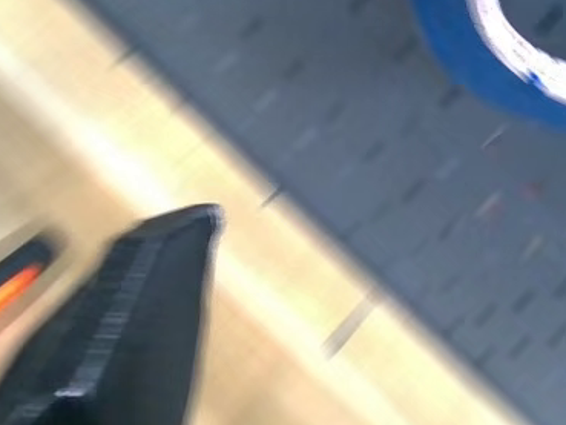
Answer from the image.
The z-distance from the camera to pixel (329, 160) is 10.1 inches.
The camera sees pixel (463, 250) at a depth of 10.0 inches.
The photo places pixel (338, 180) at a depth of 10.3 inches.
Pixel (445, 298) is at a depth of 10.9 inches.
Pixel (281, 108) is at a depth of 9.8 inches.
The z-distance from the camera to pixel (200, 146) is 11.2 inches.
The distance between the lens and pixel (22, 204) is 9.8 inches.
